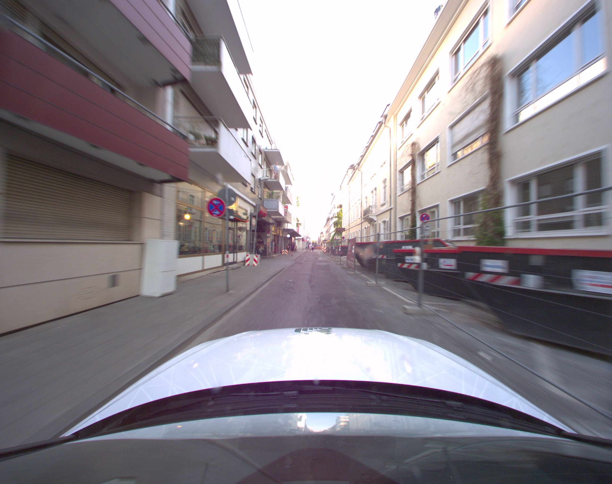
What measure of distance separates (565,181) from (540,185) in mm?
997

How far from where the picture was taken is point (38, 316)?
375 cm

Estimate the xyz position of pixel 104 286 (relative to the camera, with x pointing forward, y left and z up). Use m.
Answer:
(4.96, 4.45, -0.98)

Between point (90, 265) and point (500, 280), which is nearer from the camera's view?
point (500, 280)

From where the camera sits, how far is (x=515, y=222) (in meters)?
8.37

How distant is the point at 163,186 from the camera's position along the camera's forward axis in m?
6.87

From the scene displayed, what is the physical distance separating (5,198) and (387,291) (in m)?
8.52

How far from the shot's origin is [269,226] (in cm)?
2496

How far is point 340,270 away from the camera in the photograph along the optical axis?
1436 centimetres

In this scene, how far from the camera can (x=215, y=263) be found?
1102cm

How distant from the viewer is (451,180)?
1189 cm

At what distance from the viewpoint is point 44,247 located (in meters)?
3.83

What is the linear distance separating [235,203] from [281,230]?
2573 centimetres

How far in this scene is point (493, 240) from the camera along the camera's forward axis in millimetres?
8638

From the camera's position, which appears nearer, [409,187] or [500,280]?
[500,280]

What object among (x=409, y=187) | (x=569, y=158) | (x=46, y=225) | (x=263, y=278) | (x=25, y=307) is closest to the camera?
(x=25, y=307)

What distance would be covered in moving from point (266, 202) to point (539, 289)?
20.2 metres

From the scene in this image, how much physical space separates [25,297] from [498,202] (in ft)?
42.4

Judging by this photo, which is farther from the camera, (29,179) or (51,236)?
(51,236)

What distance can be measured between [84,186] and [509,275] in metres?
8.38

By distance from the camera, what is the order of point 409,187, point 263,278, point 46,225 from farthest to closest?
point 409,187 → point 263,278 → point 46,225

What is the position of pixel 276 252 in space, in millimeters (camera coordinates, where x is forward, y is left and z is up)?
(29807, 4398, -1578)

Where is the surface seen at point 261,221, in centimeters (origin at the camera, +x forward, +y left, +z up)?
(2526, 538, 204)
